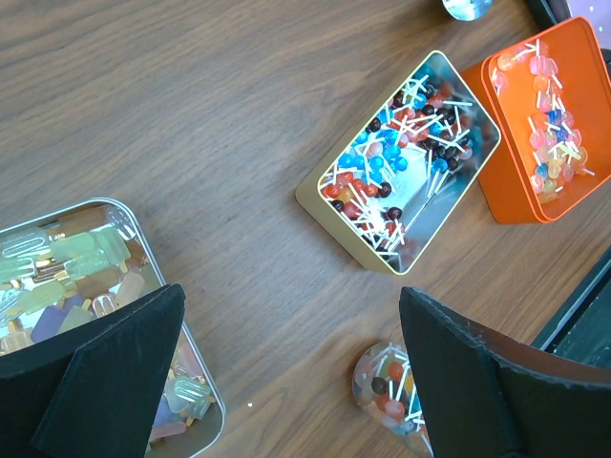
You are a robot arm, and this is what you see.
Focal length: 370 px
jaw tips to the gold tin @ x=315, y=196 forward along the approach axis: 14.4 centimetres
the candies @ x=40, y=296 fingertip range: 21.4 centimetres
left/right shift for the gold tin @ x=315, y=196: right by 1.2 centimetres
